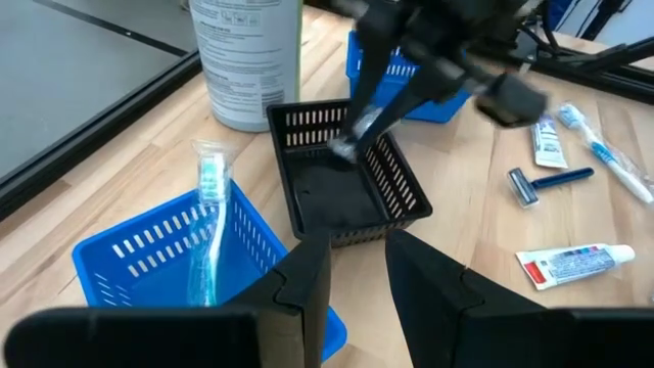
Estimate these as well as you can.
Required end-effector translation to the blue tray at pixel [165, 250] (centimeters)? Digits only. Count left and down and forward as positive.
14.1, 8.1, 13.0
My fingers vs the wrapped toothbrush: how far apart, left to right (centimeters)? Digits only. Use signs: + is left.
9.5
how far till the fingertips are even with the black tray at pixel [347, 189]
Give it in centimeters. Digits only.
21.7
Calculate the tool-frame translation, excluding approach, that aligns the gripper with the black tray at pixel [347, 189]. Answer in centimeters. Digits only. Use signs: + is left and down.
-0.7, 6.1
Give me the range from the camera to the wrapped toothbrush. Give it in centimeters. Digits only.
23.3
